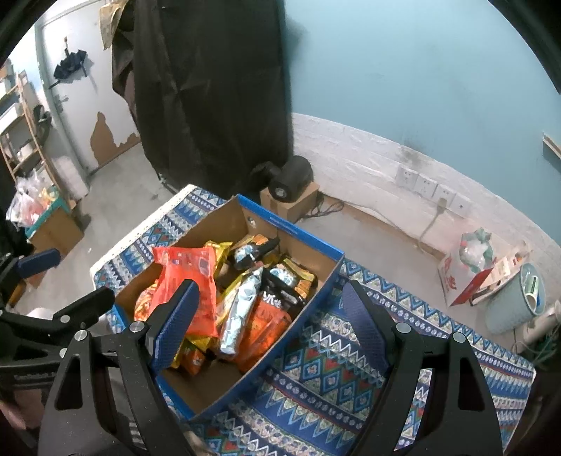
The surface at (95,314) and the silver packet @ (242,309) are 20.6 centimeters apart.
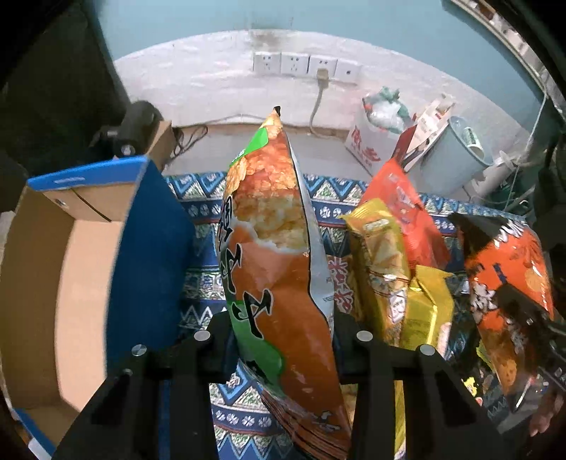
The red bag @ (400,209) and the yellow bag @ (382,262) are 8.6 centimeters apart.
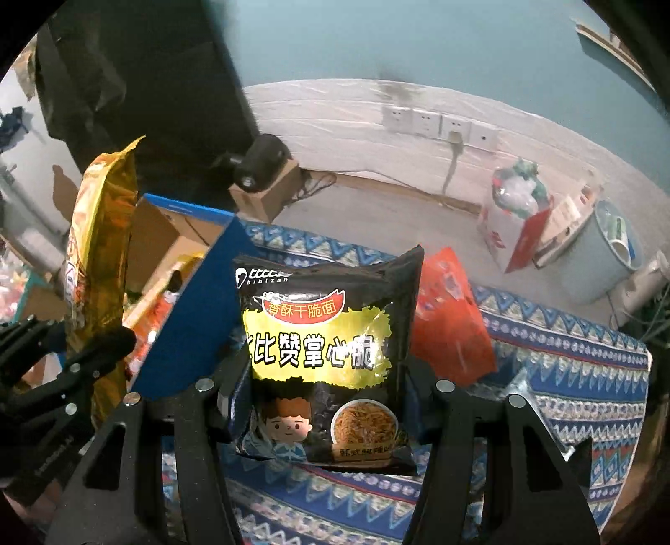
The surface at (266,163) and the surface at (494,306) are 83.5 centimeters apart.
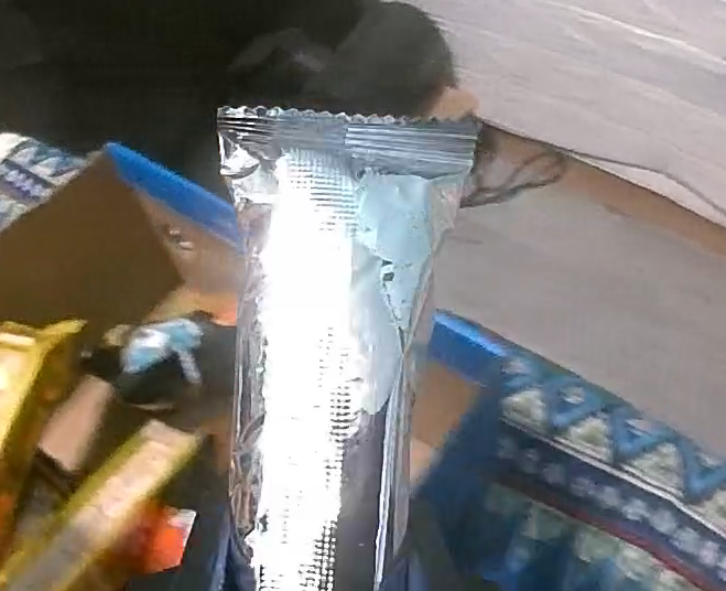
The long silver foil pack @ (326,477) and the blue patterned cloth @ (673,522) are 23.9 centimeters apart.
